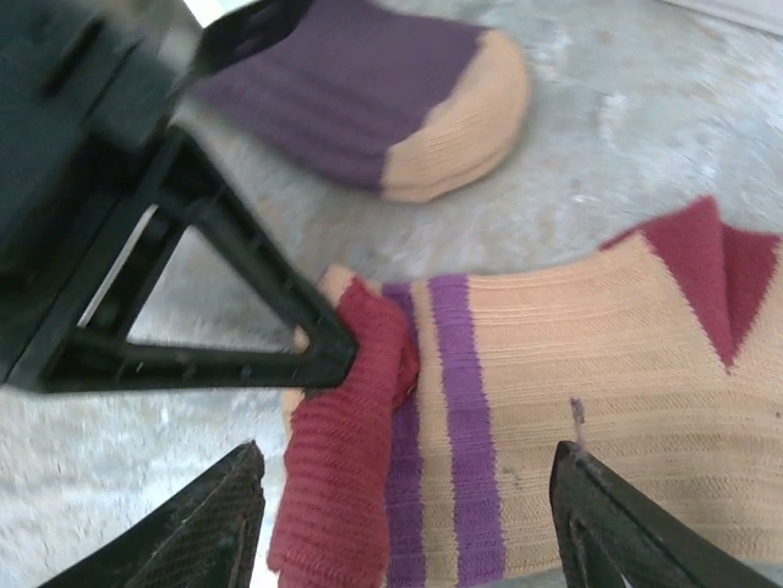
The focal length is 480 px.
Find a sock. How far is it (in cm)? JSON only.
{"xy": [330, 538], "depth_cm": 11.7}
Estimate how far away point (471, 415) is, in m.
0.14
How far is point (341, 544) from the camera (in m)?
0.12
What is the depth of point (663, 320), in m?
0.13
